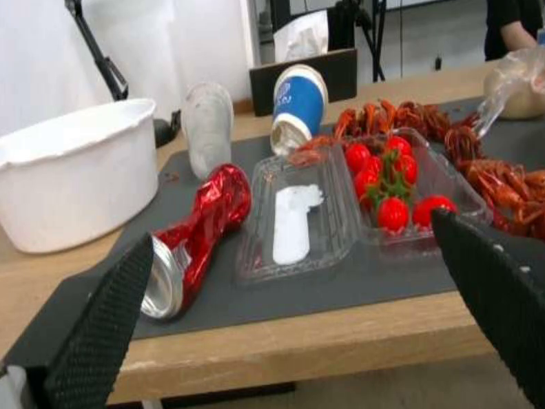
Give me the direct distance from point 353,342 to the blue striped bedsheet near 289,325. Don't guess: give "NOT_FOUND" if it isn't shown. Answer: NOT_FOUND
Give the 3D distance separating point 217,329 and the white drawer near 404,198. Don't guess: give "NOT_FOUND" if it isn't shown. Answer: NOT_FOUND
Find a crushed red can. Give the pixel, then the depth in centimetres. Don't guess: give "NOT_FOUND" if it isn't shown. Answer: 200,241, 30.2 cm
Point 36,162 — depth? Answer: Approximately 33.6 cm.
